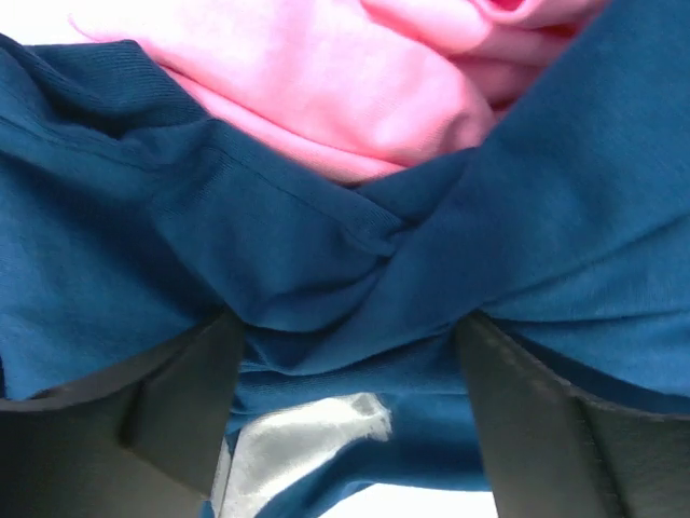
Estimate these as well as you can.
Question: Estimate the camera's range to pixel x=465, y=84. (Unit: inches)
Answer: 3.9 in

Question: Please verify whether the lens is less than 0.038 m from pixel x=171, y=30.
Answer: no

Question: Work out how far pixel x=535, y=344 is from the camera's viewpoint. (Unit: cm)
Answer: 10.6 cm

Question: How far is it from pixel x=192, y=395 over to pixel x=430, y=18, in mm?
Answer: 104 mm

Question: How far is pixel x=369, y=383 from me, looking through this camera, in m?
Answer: 0.134 m

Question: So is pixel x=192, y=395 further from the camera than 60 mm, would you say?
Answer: yes

